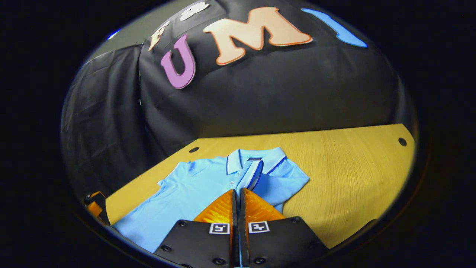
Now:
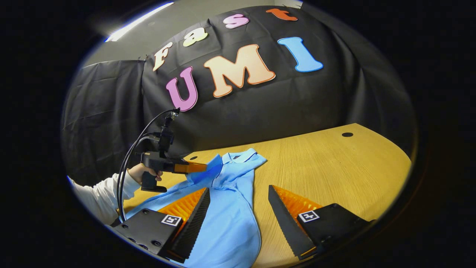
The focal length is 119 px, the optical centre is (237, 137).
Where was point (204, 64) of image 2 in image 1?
[204, 30]
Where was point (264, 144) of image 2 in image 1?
[294, 137]
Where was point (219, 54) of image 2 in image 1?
[224, 17]
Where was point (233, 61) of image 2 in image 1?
[244, 21]
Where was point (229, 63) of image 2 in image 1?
[238, 23]
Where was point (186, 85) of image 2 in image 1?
[181, 56]
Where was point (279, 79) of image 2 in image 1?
[318, 45]
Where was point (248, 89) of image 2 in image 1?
[271, 52]
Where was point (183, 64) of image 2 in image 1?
[179, 35]
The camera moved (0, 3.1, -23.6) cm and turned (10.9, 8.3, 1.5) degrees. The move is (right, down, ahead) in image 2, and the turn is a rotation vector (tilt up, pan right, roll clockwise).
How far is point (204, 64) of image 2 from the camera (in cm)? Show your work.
In image 1: (204, 30)
Lens distortion: too large to triangulate
Estimated depth ≈ 60.8 cm
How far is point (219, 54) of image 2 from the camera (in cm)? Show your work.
In image 1: (224, 17)
Lens distortion: too large to triangulate
Estimated depth ≈ 56.5 cm
